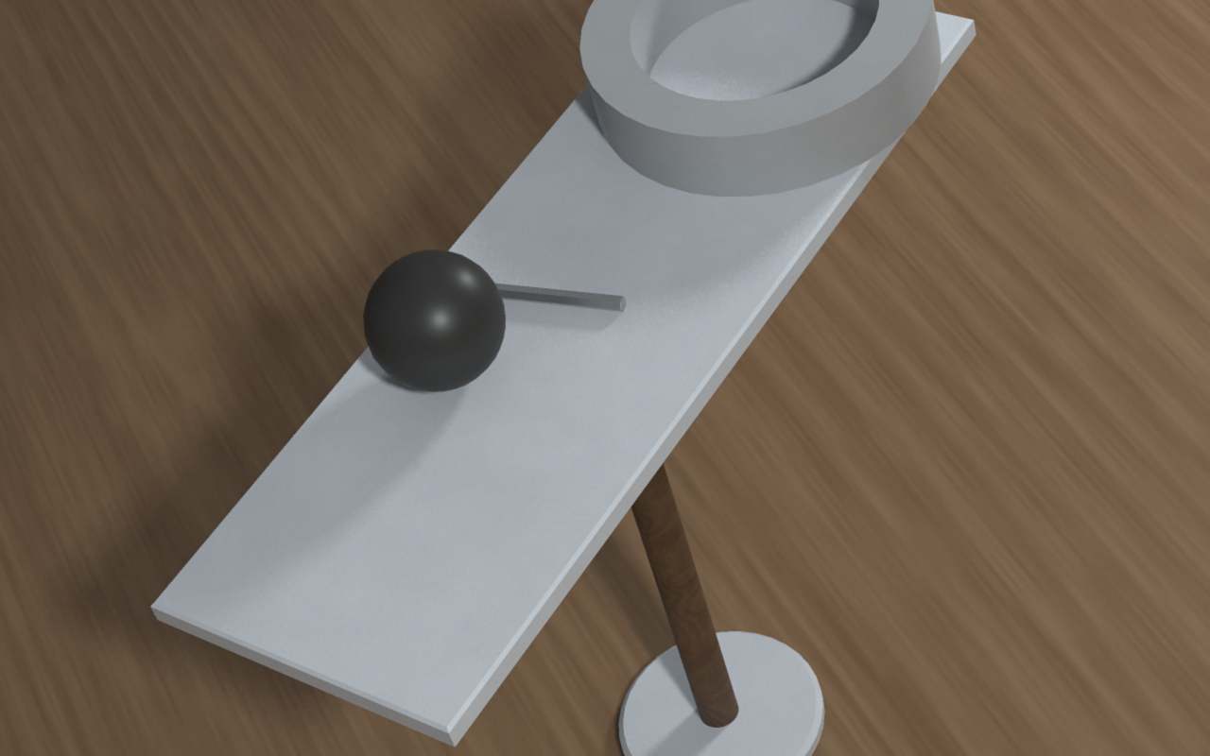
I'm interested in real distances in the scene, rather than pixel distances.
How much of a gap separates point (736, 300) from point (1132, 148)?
1.213 feet

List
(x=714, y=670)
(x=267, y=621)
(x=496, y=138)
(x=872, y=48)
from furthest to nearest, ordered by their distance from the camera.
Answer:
(x=496, y=138) > (x=714, y=670) > (x=872, y=48) > (x=267, y=621)

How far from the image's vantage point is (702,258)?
754 millimetres

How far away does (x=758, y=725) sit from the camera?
89.5 cm

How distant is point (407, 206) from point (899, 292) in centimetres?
22.8

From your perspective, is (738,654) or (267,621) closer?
(267,621)

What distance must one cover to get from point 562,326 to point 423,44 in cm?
48.3

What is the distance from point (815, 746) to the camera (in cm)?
89.0

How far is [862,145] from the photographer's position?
30.02 inches

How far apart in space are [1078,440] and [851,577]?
0.100 metres

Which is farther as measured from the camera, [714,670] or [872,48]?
[714,670]

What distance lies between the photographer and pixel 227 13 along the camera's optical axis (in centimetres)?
125.5

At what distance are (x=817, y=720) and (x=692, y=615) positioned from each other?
0.230 ft

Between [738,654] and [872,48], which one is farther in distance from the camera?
[738,654]

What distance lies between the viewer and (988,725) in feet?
2.900

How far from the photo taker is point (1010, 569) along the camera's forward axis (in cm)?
92.7

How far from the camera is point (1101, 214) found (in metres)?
1.036

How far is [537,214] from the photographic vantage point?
30.83 inches

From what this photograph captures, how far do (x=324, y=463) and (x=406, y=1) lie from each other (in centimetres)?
53.8

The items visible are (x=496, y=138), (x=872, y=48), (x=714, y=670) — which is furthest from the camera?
(x=496, y=138)

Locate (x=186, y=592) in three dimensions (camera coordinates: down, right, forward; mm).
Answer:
(58, -113, 710)

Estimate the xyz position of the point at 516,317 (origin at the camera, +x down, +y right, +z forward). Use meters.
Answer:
(-0.017, -0.025, 0.755)

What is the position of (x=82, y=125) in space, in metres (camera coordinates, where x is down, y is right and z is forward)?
(-0.118, -0.243, 1.220)
